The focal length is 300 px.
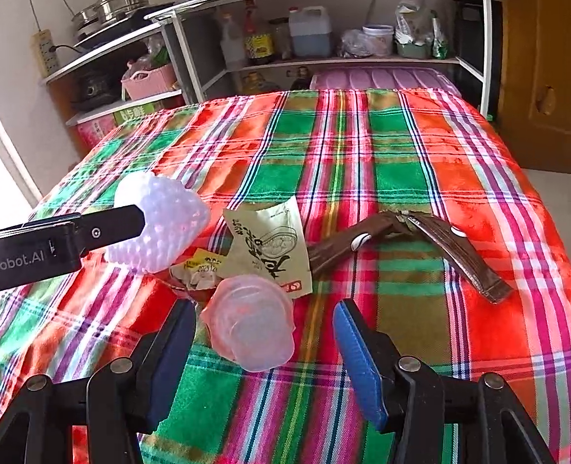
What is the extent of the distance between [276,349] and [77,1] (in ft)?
5.726

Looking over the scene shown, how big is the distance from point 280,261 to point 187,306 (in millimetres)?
90

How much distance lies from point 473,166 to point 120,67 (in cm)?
130.9

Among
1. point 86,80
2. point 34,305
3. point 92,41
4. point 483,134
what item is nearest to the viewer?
point 34,305

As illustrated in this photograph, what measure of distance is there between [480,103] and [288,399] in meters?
1.113

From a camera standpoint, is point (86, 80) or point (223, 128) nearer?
point (223, 128)

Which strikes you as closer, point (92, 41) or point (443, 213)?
point (443, 213)

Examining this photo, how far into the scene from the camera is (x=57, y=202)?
1.027 feet

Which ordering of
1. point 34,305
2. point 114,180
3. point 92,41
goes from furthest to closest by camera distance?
point 92,41
point 114,180
point 34,305

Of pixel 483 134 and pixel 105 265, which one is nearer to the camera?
pixel 105 265

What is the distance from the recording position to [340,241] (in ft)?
0.597

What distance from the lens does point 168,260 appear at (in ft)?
0.579

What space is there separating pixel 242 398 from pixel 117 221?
0.110 metres

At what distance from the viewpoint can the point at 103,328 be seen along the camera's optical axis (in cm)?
17.0

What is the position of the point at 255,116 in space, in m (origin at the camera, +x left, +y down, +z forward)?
(0.035, -0.143, 0.357)

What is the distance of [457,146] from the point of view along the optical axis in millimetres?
256

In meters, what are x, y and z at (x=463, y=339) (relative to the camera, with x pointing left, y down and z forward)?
(-0.094, 0.056, 0.132)

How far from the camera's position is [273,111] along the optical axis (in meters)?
0.355

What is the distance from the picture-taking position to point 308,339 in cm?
15.3

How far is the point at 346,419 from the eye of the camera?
4.63 inches

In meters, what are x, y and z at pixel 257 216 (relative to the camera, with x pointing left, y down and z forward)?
(0.020, -0.011, 0.220)

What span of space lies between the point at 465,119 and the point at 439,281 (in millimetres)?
248

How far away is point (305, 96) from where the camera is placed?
38.0 cm
